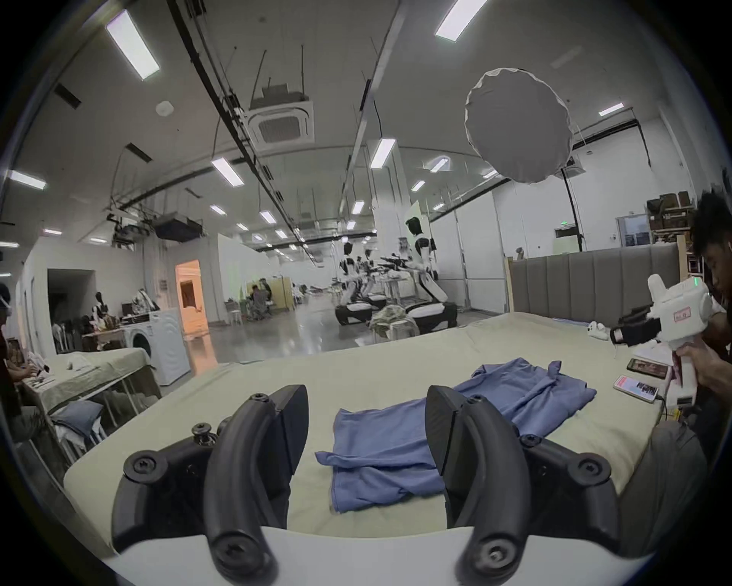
> What's nearer the camera in this picture, point (334,126) or point (411,410)? Use a full sentence.
Looking at point (334,126) and point (411,410), the camera sits closer to point (411,410).
> Which one is closer up, point (515,359) or point (328,155)? Use a full sentence.
Of the two, point (515,359) and point (328,155), the one nearest the camera is point (515,359).
> Does point (315,121) fall at a range of less than 2.5m from the camera? (yes/no)
No
> please estimate depth for point (245,364)
Use a full sentence.
Measured from the camera, point (245,364) is 1.02m away.
> Based on this photo, what's the distance between point (411,410) and point (334,126)? Use a full sentence.
The distance separating point (411,410) and point (334,126) is roughly 6.72m.
> Check whether the distance from the camera to point (480,271) exceeds 2m. (yes/no)
Yes
